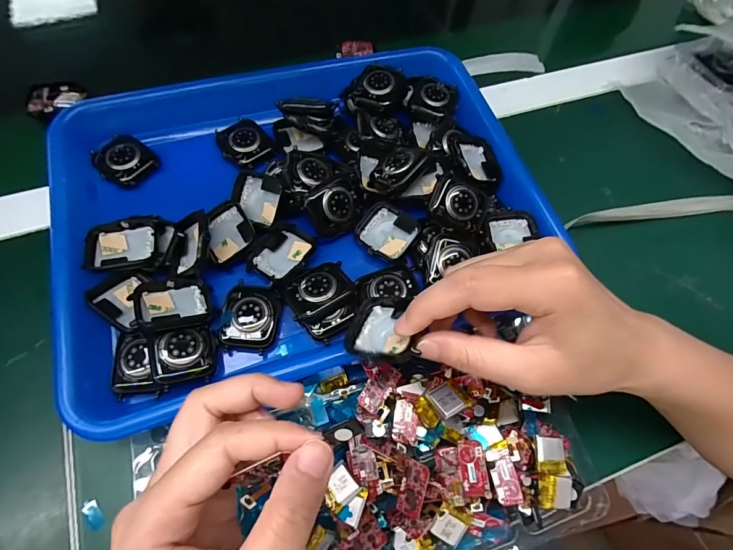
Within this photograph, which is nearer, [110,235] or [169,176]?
[110,235]

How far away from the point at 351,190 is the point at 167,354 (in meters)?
0.160

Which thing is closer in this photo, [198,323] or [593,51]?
[198,323]

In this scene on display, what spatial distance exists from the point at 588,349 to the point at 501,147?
185 millimetres

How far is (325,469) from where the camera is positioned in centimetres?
14.6

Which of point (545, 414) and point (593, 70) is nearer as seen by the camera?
point (545, 414)

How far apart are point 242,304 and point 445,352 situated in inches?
5.23

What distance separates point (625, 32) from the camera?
3.235 feet

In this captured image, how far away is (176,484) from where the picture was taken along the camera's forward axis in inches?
5.48

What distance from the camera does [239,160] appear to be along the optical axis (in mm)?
300

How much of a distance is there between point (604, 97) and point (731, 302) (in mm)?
211

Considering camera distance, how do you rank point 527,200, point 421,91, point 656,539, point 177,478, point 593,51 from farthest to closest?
1. point 593,51
2. point 656,539
3. point 421,91
4. point 527,200
5. point 177,478

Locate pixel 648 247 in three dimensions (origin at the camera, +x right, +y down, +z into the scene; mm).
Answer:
(227, -22, 315)

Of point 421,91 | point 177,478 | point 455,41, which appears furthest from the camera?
point 455,41

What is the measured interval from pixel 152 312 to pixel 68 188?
113 mm

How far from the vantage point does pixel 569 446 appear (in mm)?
244

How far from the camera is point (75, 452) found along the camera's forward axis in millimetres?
241

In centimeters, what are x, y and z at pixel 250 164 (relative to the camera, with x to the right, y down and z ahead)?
(-8.9, -8.5, 30.0)

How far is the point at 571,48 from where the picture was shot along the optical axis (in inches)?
39.62

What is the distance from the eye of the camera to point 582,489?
235 mm

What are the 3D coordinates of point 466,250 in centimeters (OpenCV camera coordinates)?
(6.9, -1.7, 26.9)

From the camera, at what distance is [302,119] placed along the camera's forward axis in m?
0.305
